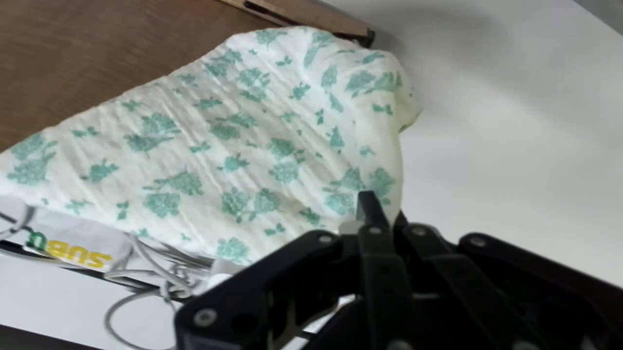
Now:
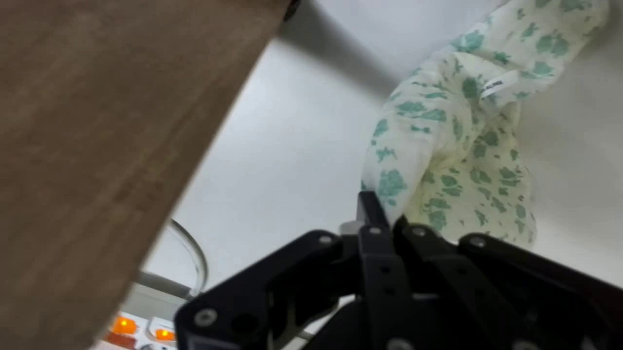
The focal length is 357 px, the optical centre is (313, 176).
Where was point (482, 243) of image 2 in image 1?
on the gripper
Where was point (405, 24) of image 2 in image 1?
[437, 56]
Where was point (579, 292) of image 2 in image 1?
on the gripper
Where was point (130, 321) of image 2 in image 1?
hidden
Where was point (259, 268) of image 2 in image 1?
on the gripper
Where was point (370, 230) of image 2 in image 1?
on the gripper
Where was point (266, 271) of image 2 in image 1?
on the gripper
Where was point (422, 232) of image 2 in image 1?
on the gripper
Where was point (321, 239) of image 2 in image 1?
on the gripper
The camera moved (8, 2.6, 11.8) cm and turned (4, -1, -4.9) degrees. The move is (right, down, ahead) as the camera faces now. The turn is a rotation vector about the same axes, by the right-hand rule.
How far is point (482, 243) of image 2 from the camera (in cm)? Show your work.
Match in image 1: it moves with the camera, so can't triangulate
Depth by eye ≈ 11.9 cm
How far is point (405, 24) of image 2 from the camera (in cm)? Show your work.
Match in image 1: (437, 56)
Lens distortion: small
Without the rotation = (437, 56) rotated by (-4, 1, 4.9) degrees = (450, 93)
Shift in y = 93 - 24 = 69 px
Pixels from centre = 93 - 176 = -83 px
Depth = (focal length × move down - pixels from centre × move ahead) / shift = (357 × 2.6 - (-83) × 11.8) / 69 = (928.2 - (-979.4)) / 69 = 1907.6 / 69 = 27.6 cm
